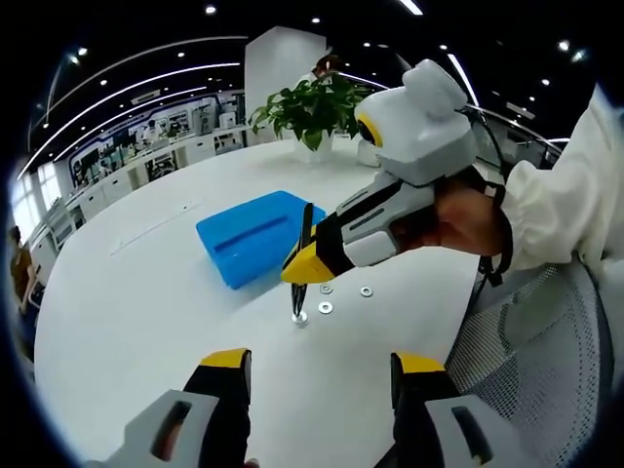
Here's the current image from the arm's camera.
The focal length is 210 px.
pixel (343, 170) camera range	613 millimetres
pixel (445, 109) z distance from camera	83 millimetres
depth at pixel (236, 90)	3505 millimetres
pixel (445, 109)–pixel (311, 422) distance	252 millimetres
